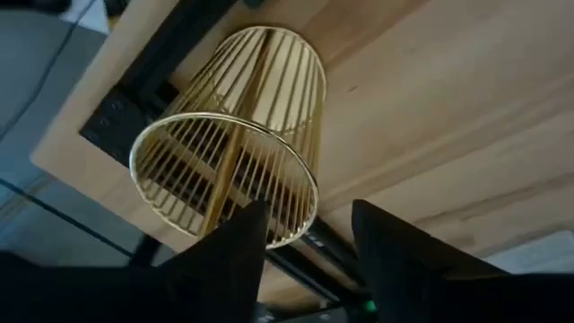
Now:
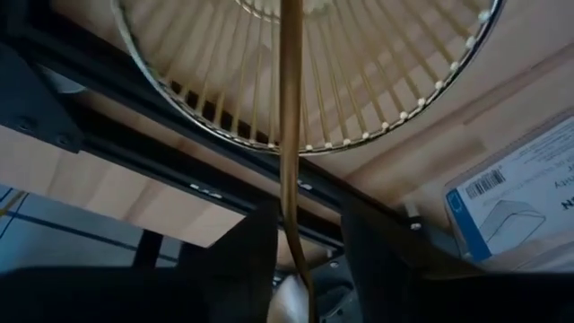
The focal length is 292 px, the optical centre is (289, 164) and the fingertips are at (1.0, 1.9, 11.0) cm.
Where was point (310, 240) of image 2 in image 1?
[308, 287]
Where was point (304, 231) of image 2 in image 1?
[304, 278]
